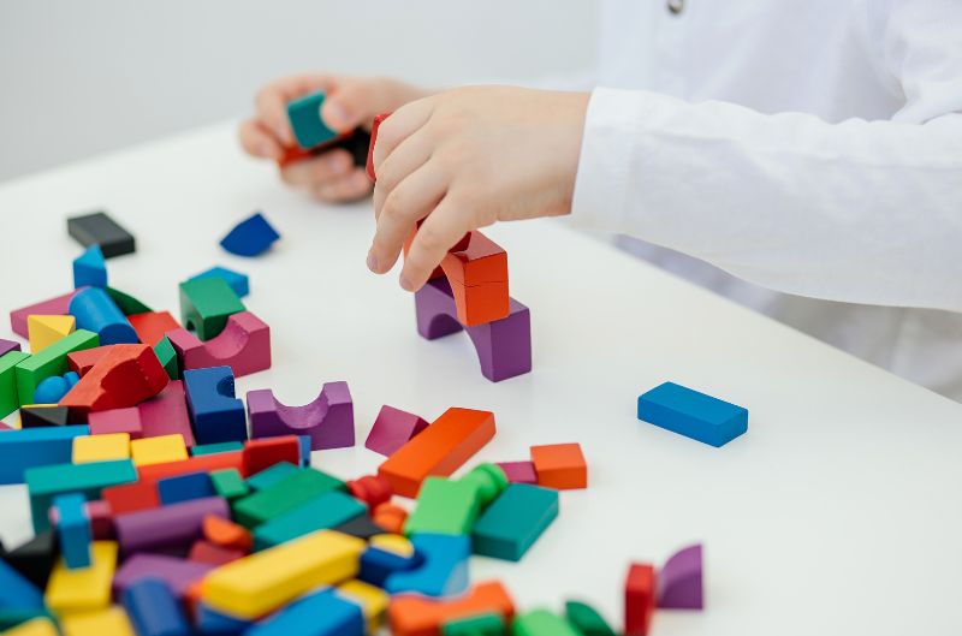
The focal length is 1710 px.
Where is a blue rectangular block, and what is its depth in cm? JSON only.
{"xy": [693, 414], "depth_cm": 66.6}
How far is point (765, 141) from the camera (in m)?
0.708
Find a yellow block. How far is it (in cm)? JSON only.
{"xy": [281, 574], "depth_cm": 55.8}
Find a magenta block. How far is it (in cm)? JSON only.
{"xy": [486, 338], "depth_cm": 71.0}
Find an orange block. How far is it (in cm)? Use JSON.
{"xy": [438, 449], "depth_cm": 64.7}
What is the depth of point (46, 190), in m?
0.938
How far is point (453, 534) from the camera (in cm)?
59.1
